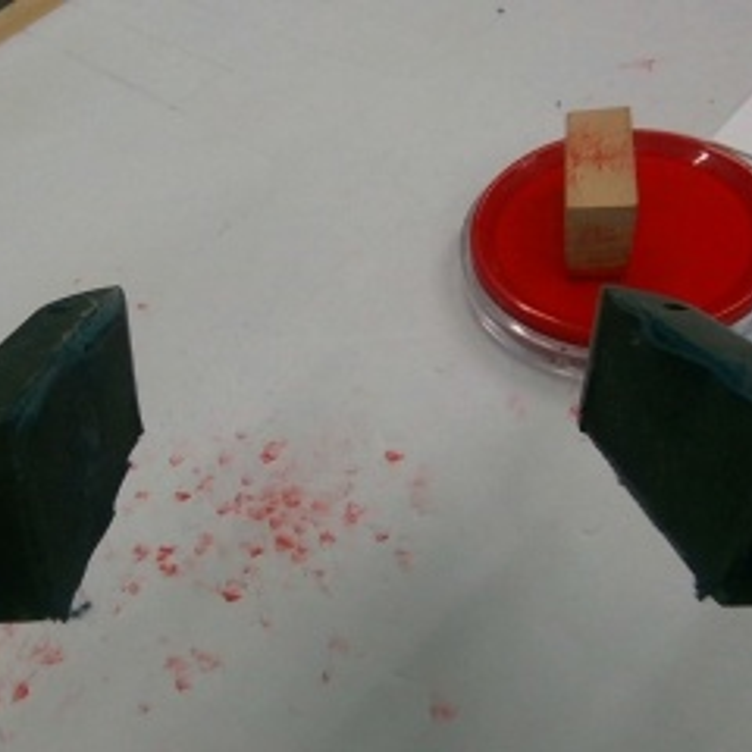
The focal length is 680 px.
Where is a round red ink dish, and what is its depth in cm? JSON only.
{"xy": [715, 239], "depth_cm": 16.7}
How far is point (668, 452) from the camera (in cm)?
9.0
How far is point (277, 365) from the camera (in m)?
0.192
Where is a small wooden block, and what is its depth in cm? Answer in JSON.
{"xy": [600, 139], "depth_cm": 16.1}
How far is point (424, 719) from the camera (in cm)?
13.2
